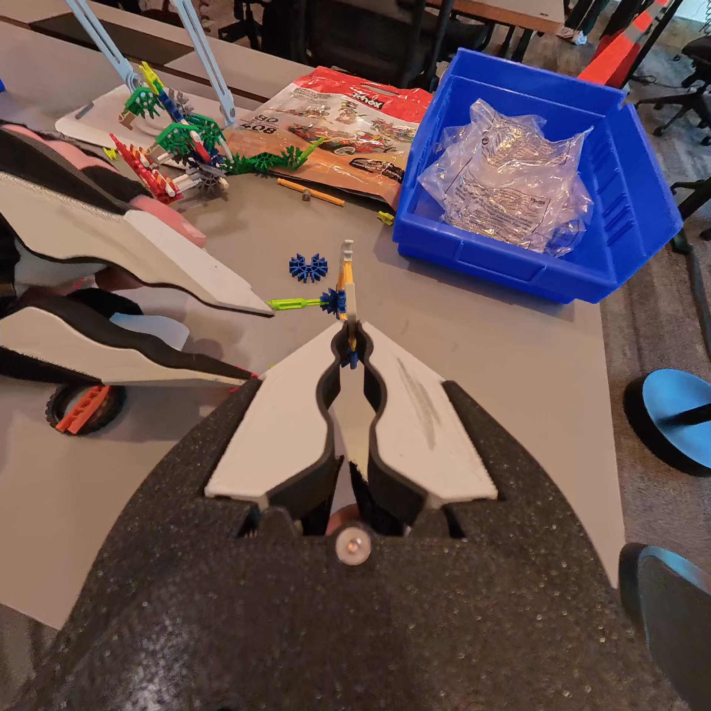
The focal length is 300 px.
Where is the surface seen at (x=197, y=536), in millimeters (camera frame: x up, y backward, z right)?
(-34, -56, -30)

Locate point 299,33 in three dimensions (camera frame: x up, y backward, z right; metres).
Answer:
(1.253, -1.161, -0.218)

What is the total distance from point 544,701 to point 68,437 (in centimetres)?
26.9

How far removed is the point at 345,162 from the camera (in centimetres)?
37.5

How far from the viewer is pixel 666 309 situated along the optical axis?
138.3 centimetres

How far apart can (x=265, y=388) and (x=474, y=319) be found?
0.820 ft

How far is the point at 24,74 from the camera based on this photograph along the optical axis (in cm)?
42.0

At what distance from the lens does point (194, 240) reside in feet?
0.510

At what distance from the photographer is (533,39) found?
338.1 centimetres

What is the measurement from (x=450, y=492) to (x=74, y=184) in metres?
0.157

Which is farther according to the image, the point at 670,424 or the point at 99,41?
the point at 670,424

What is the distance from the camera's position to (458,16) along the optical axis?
198.7 centimetres

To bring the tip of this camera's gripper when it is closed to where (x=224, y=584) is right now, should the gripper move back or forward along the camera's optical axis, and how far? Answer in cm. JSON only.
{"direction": "back", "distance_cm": 10.6}

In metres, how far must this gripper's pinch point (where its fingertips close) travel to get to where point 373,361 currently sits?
0.051

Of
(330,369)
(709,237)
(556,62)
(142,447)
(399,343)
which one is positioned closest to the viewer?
(330,369)

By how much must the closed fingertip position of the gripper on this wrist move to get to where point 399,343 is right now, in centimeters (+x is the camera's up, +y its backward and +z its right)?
(-0.4, -11.5, 3.9)

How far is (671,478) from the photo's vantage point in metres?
0.991

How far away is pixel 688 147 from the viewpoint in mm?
2366

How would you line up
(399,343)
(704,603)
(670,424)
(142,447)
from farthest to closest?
1. (670,424)
2. (399,343)
3. (142,447)
4. (704,603)

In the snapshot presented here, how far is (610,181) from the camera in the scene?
31.8 centimetres

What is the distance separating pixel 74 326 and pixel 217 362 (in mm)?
57

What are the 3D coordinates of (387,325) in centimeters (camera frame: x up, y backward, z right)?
(2.8, -27.5, 2.9)

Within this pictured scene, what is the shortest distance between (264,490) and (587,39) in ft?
19.564

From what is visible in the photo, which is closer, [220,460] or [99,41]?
[220,460]

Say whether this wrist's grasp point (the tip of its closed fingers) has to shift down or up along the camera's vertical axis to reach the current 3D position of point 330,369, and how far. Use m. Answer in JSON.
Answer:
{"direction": "down", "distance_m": 0.020}

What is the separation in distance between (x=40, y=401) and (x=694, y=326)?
209.6 centimetres

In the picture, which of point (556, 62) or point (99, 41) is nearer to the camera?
point (99, 41)
